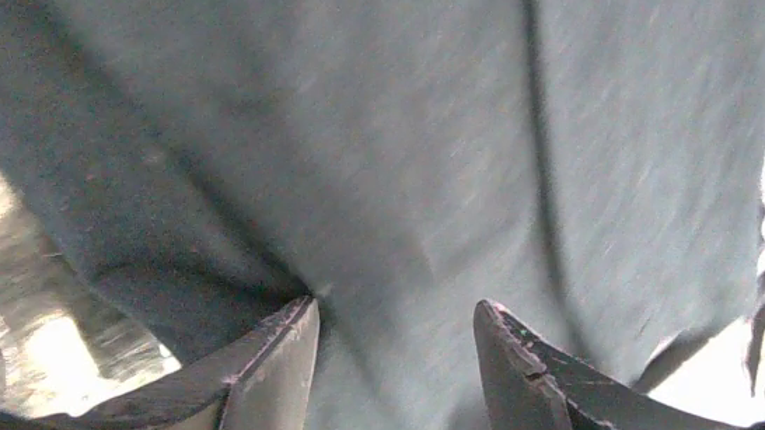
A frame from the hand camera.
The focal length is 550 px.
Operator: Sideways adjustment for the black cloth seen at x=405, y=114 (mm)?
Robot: right by 3 mm
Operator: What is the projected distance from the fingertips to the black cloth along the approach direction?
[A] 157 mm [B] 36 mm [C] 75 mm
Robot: [B] 36 mm
